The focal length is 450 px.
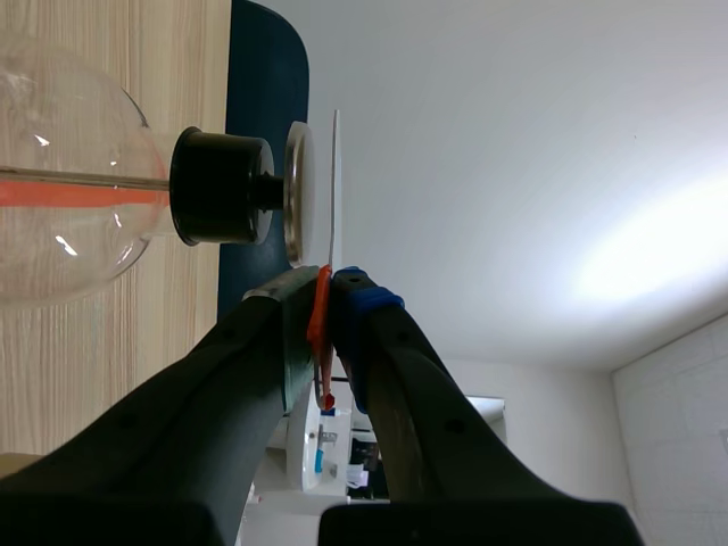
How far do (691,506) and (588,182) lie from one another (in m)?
1.63

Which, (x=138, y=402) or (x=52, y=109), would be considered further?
(x=52, y=109)

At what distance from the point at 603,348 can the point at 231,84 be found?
90.07 inches

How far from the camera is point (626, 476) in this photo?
2318 millimetres

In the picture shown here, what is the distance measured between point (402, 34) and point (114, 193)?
3.223 feet

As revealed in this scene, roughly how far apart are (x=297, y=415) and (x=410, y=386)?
2266 mm

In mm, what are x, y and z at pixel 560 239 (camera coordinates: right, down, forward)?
(654, -107, 1533)

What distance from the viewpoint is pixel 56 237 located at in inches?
5.28

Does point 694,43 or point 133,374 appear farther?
point 694,43

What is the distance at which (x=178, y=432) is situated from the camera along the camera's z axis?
0.06 meters

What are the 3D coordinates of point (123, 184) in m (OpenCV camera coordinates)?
(-0.074, -0.026, 0.132)

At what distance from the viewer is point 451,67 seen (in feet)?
3.37

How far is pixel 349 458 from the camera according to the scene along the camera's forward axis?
246.6cm

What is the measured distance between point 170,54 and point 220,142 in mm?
300

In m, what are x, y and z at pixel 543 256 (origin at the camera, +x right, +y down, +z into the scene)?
(0.632, -0.051, 1.629)

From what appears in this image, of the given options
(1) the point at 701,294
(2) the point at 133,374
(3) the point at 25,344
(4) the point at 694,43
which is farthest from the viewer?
(1) the point at 701,294

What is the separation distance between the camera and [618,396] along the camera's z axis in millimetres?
2481

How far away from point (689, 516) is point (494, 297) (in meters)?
1.30

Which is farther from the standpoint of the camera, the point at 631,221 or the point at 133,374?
the point at 631,221

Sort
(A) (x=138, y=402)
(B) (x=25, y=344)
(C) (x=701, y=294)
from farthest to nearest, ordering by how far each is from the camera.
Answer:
(C) (x=701, y=294) → (B) (x=25, y=344) → (A) (x=138, y=402)

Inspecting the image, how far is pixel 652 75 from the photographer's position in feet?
3.27

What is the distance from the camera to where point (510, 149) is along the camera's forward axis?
1218 mm

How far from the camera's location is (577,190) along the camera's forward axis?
1.33 metres
